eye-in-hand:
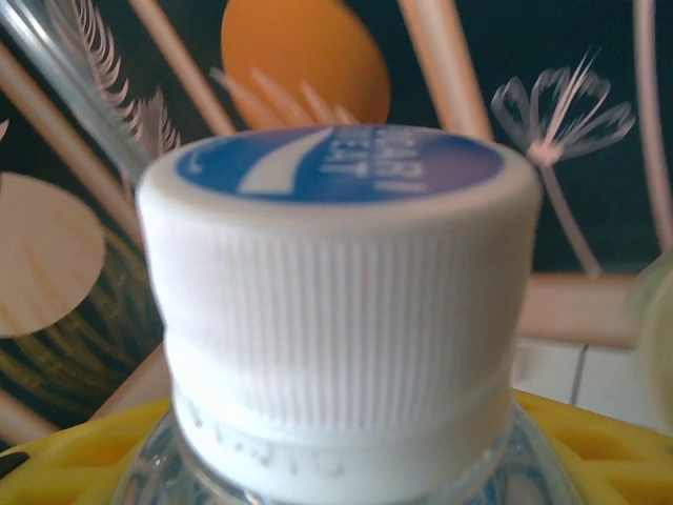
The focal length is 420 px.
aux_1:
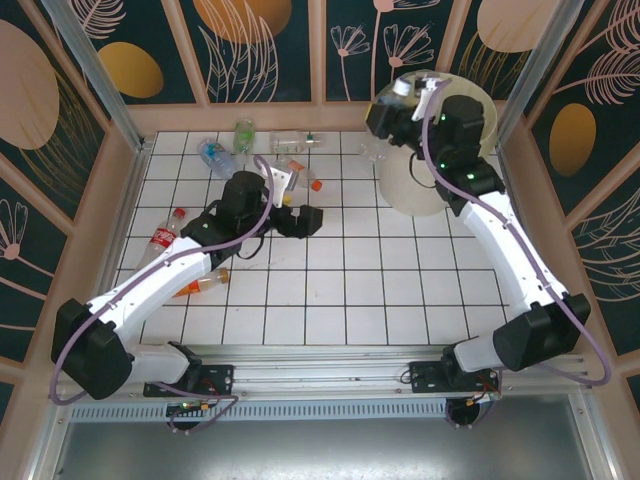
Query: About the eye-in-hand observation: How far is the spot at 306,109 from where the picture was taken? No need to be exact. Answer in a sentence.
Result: The camera is 0.51 meters from the spot at 306,109.
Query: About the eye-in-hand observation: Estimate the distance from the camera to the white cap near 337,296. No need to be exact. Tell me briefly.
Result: Looks like 0.05 meters.
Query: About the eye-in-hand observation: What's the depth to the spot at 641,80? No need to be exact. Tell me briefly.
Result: Roughly 0.33 meters.
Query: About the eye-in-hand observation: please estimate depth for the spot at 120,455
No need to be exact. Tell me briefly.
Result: Roughly 0.07 meters from the viewpoint.
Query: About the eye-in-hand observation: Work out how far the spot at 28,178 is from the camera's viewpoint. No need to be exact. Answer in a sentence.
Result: The spot at 28,178 sits about 0.66 meters away.
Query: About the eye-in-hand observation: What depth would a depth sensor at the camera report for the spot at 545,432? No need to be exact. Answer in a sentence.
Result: The depth is 0.07 meters.
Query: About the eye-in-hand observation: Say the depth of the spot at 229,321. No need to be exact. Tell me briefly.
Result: 0.05 meters, roughly.
